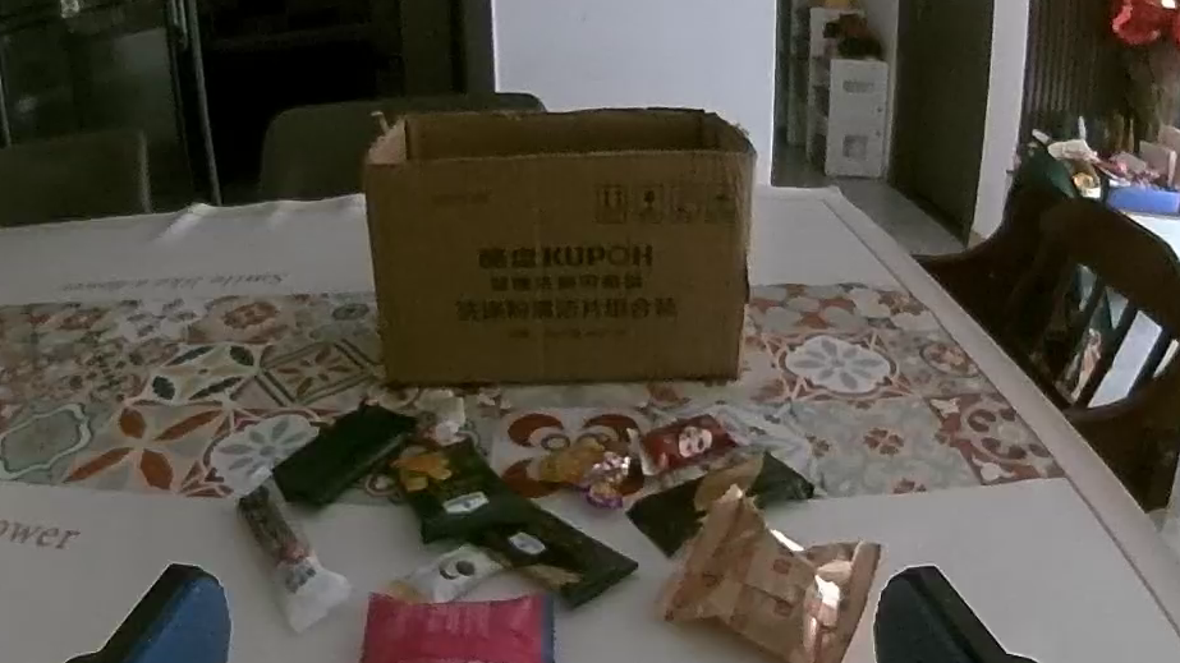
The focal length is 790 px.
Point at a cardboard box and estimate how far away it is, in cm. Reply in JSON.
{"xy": [537, 248], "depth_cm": 46.0}
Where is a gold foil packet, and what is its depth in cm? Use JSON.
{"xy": [793, 601], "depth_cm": 29.2}
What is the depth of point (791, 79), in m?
3.792
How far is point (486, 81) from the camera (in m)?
1.593
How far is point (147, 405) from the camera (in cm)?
49.5
